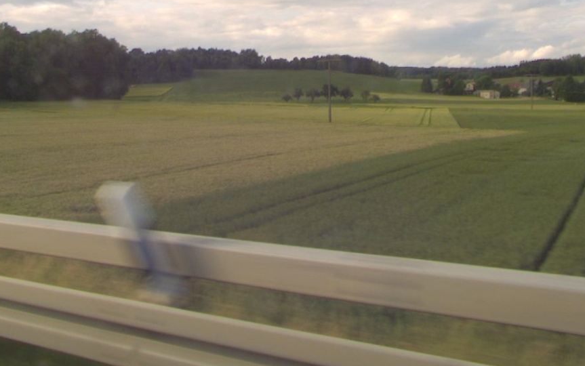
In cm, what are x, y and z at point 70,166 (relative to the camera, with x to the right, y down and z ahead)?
(-1961, -137, 5726)

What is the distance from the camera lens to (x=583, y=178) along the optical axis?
54643 millimetres

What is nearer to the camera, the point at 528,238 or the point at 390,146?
the point at 528,238

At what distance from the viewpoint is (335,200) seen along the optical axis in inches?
1693

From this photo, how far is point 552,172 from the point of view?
5666 cm

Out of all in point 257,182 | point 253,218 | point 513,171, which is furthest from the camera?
point 513,171

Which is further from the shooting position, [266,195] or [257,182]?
[257,182]

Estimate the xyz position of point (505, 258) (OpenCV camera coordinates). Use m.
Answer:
(8.83, 2.97, 29.29)

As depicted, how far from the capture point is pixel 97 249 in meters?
28.4

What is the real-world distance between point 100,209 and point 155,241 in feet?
38.3

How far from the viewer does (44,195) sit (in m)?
43.3

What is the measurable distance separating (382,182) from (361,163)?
463 inches

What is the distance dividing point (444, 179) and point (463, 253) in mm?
22036

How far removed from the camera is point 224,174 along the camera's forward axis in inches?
2122

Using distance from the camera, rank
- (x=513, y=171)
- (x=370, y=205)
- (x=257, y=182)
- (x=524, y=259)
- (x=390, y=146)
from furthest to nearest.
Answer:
(x=390, y=146), (x=513, y=171), (x=257, y=182), (x=370, y=205), (x=524, y=259)

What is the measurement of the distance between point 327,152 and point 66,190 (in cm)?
3214

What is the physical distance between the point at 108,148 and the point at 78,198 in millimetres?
30999

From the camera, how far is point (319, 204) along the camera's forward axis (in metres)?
41.0

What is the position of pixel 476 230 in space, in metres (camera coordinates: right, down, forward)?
(9.13, 2.19, 34.76)

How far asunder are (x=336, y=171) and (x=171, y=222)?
920 inches

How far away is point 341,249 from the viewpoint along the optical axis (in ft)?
96.4

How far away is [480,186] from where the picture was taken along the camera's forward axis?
4957 cm

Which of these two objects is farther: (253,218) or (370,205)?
(370,205)
